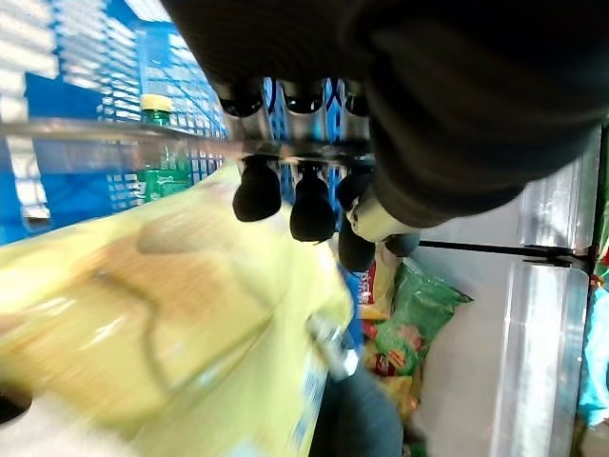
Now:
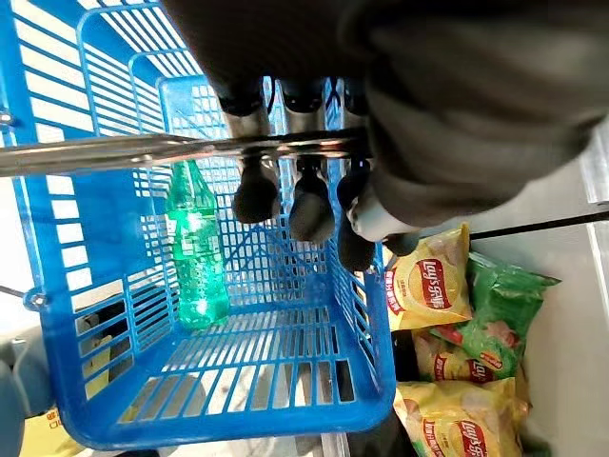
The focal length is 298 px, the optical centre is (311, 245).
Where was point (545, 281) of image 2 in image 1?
[460, 297]
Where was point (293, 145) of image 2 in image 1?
moved
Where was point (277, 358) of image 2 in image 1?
hidden
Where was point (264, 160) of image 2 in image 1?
on the gripper
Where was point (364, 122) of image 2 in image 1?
on the gripper
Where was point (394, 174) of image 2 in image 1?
on the gripper
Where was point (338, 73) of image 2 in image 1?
on the gripper
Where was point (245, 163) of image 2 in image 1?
on the gripper
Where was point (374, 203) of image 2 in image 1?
on the gripper
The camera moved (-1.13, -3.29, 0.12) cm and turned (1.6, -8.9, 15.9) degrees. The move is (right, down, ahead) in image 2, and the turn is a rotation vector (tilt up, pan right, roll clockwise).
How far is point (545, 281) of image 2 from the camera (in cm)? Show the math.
In image 1: (460, 297)
Lens distortion: small
Without the rotation = (460, 297) rotated by (-1.6, 8.9, -15.9) degrees = (535, 257)
Parallax in y = 257 - 281 = -24 px
Pixels from centre = 257 - 245 = 12 px
Depth = (focal length · move down - pixels from centre · move ahead) / parallax = (298 · (-3.29) - 12 · 0.12) / (-24) = (-980.42 - 1.44) / (-24) = -981.86 / (-24) = 40.9 cm
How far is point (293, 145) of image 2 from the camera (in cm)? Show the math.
In image 1: it moved, so can't triangulate
Depth ≈ 11.3 cm
